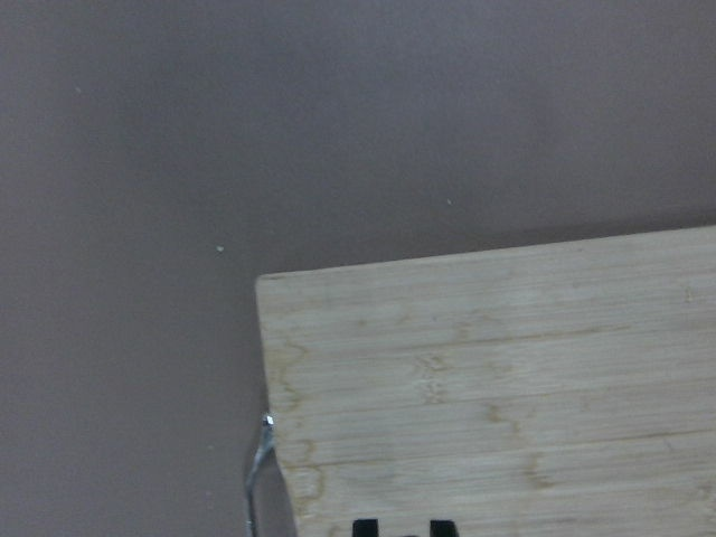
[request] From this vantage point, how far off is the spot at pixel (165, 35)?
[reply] About 251 millimetres.
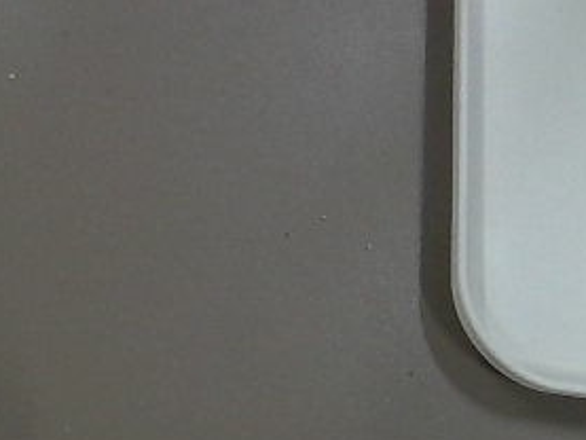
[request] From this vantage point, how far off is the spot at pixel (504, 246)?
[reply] About 343 millimetres.
